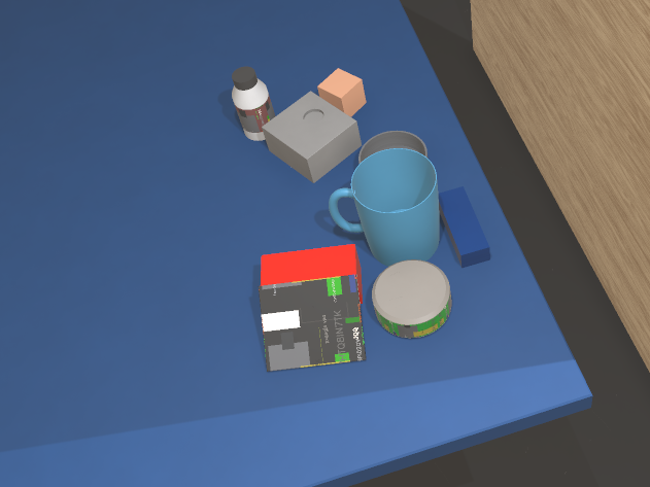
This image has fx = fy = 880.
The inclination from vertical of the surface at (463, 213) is 90°.
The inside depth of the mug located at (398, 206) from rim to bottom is 10 centimeters.
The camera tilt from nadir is 39°.
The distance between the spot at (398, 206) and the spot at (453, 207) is 7 centimeters.
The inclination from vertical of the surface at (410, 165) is 1°.
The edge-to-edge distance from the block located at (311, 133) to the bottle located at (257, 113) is 2 centimeters.
